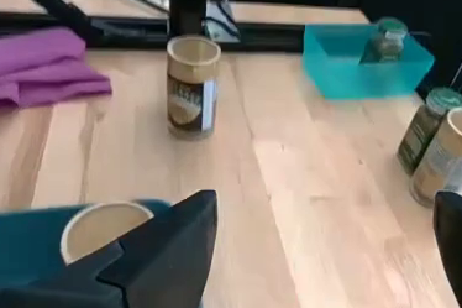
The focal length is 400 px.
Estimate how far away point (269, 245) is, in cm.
40.2
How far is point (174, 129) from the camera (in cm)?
48.6
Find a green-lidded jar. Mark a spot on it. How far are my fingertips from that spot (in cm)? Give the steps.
Where the fingertips would meet: at (326, 205), depth ~ 10.9 cm
Green-lidded jar: at (442, 99), depth ~ 46.5 cm
Ahead = object depth - fingertip depth = 46.5 - 10.9 = 35.6 cm
Right of the fingertips ~ 17.0 cm
Down from the fingertips ~ -6.2 cm
Straight-line distance = sqrt(ahead**2 + right**2 + down**2) = sqrt(35.6**2 + 17.0**2 + (-6.2)**2) = 39.9 cm
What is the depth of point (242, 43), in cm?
65.9
